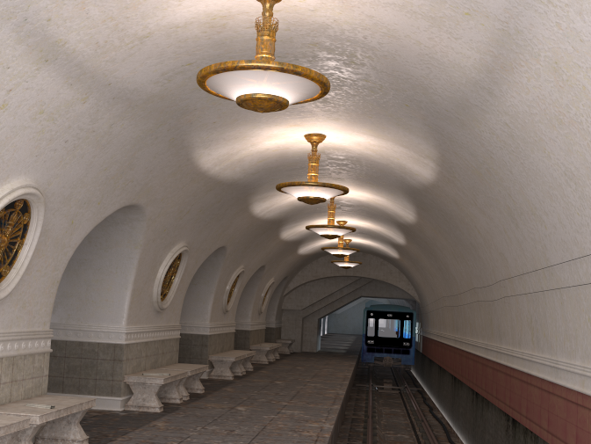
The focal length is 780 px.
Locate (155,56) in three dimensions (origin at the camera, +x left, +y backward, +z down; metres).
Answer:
(1.23, -6.93, -1.45)

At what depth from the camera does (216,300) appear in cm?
1772

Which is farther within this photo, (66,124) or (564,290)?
(564,290)

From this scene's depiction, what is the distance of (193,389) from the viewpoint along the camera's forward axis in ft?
46.5

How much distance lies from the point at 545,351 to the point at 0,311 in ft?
19.3

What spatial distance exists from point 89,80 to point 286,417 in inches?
259

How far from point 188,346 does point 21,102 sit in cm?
1170

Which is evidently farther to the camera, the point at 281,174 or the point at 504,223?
the point at 281,174

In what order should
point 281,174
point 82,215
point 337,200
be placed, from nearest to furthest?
point 82,215 → point 281,174 → point 337,200

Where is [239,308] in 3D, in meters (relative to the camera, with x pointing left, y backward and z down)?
(1.69, -23.33, 2.59)

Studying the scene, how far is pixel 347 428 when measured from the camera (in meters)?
17.8

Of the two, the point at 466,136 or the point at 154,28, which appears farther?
the point at 466,136

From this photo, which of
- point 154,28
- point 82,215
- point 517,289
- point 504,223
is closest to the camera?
point 154,28

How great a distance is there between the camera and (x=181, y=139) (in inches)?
367

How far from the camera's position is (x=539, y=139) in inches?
250

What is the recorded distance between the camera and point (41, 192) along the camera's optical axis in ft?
24.2

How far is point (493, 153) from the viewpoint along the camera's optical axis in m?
7.75

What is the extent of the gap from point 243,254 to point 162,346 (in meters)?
5.19

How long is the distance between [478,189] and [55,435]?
220 inches

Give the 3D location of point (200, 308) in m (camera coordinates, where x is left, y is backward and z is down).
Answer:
(2.13, -17.39, 1.93)

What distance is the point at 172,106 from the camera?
8234 mm

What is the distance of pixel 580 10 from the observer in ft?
14.2

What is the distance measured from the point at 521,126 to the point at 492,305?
6406 mm
